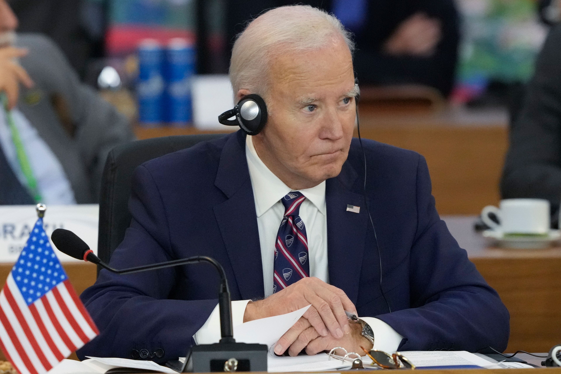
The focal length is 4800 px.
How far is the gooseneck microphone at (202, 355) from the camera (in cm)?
589.6
